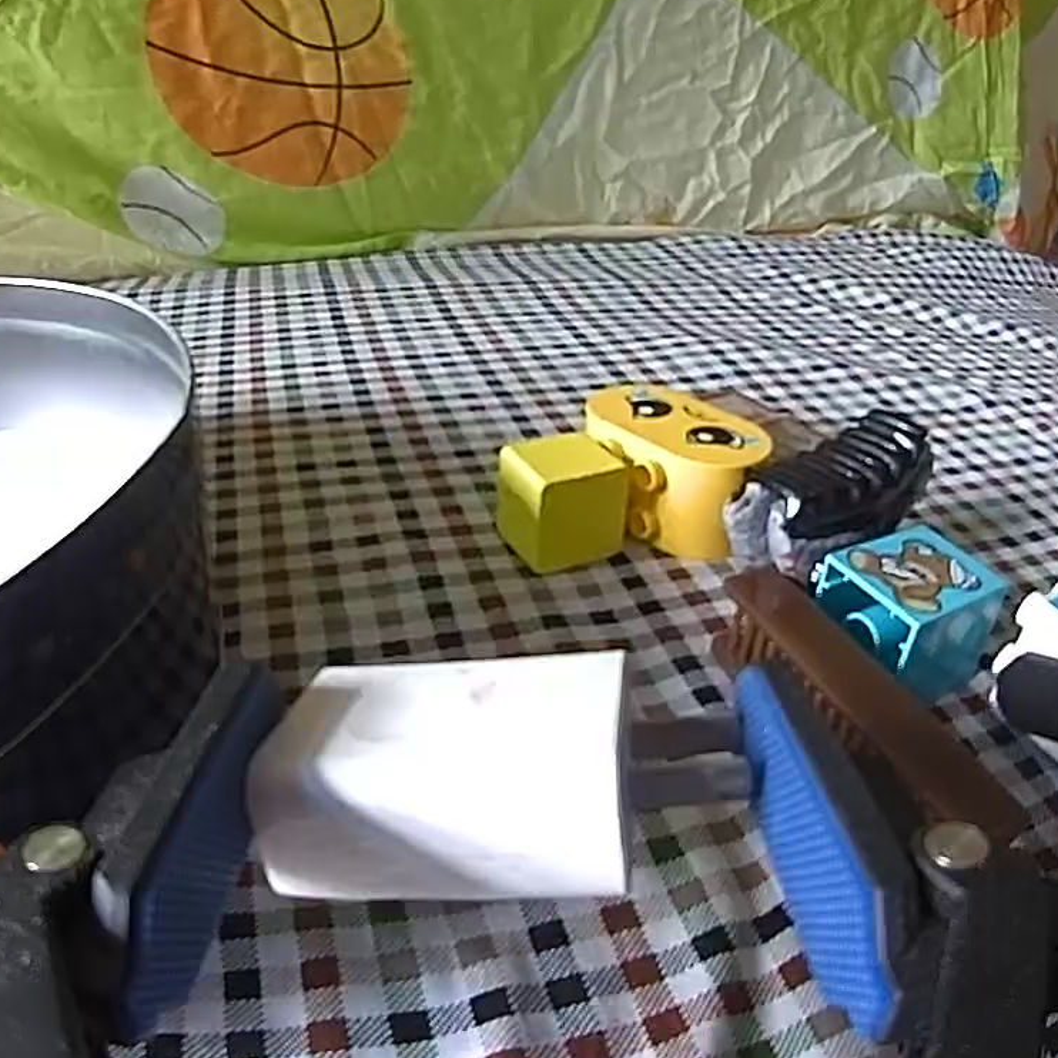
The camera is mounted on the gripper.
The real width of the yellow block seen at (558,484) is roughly 4 centimeters.
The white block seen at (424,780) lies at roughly 10 centimeters from the camera.
